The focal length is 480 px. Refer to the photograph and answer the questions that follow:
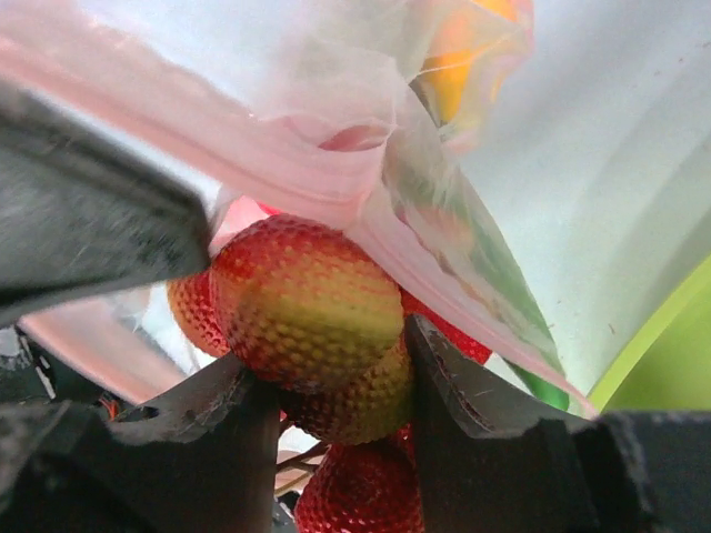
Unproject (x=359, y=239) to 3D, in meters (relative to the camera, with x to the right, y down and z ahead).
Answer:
(0.001, -0.006, 0.107)

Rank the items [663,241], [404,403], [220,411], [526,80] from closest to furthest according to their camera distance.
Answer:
[220,411] → [404,403] → [663,241] → [526,80]

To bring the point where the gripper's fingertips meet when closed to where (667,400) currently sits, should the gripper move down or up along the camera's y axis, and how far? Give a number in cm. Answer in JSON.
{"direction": "down", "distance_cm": 6.6}

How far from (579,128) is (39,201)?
32.6cm

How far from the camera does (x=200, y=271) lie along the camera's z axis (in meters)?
0.095

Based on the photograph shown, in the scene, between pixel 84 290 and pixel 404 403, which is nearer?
pixel 84 290

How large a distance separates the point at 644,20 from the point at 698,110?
0.069m

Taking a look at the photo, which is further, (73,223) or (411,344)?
(411,344)

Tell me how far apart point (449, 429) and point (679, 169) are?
0.307 m

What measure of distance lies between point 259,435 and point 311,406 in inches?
0.92

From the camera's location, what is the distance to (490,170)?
334 millimetres

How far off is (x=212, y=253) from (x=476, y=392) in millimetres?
61

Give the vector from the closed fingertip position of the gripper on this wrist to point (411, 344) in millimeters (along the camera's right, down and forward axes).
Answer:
(16, 2, -30)

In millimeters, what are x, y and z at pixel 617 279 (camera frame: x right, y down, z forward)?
(169, 8, 310)

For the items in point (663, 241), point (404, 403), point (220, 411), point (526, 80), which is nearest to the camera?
point (220, 411)

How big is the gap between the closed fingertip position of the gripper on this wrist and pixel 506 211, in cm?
21.7

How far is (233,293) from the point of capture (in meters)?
0.096

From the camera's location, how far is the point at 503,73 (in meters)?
0.332

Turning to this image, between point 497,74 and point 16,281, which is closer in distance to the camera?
point 16,281

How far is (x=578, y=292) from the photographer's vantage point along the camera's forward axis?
316mm

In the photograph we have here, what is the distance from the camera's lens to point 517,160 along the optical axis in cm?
32.9

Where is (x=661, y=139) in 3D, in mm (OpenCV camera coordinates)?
(196, -81, 306)

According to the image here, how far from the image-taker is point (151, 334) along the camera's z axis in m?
0.389

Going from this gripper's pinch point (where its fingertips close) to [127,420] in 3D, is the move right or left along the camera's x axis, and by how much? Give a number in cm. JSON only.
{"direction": "left", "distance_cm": 3.1}

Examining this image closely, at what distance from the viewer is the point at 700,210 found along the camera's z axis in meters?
0.299

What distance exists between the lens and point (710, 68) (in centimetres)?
30.0

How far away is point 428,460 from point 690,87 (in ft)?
1.059
